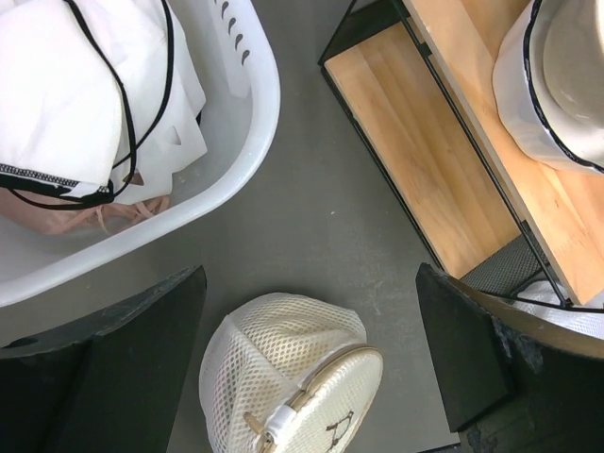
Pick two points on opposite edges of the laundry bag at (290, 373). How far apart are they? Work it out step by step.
Physical size: about 16.9 cm
Opposite edges: (200, 373), (381, 373)
Apparent size = 381 - 200 = 181 px
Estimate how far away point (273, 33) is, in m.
0.399
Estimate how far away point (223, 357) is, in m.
0.314
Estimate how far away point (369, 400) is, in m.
0.335
